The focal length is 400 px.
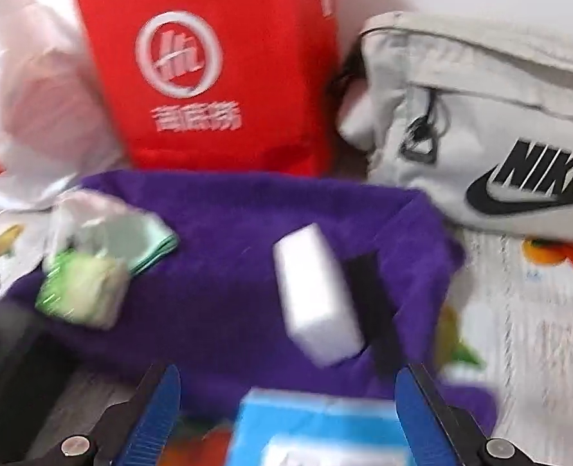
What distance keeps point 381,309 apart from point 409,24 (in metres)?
0.22

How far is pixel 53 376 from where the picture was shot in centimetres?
24.5

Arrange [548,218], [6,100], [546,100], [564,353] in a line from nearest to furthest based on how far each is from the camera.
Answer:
[564,353], [546,100], [548,218], [6,100]

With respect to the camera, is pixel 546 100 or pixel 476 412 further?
pixel 546 100

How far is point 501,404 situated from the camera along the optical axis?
21.3cm

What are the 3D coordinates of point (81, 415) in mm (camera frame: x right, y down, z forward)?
(-153, 132, 241)

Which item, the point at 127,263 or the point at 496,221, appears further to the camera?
the point at 127,263

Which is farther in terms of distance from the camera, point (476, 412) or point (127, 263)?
point (127, 263)

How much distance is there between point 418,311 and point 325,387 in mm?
76

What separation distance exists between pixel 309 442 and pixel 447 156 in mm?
242

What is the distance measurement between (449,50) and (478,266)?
17.8cm

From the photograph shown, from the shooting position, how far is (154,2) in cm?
29.3

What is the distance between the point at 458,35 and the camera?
26.0 centimetres

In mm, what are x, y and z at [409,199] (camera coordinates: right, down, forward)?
(102, -29, 320)

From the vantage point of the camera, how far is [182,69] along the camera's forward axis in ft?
1.09

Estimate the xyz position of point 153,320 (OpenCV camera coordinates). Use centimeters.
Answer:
(-10.6, 6.8, 29.6)

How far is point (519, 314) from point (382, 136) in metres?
0.19

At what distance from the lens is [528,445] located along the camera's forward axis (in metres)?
0.19

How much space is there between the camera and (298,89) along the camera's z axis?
321mm

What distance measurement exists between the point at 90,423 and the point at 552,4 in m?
0.57

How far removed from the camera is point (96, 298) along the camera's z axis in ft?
0.93

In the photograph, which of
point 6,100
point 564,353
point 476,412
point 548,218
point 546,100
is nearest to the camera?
point 476,412

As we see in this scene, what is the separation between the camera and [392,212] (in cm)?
32.6
